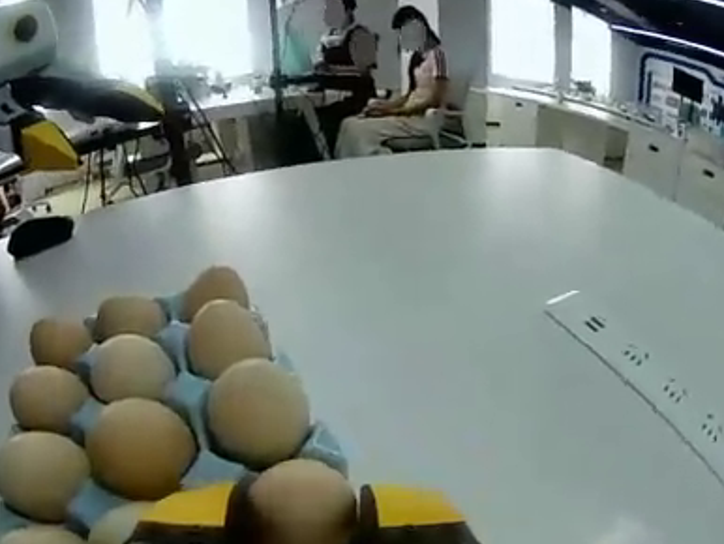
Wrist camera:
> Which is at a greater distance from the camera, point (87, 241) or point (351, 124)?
point (351, 124)
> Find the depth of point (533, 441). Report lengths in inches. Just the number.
7.0
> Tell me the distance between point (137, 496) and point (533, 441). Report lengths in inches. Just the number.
7.2
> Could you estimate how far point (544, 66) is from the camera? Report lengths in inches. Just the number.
200.5
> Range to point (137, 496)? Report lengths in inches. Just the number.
4.1
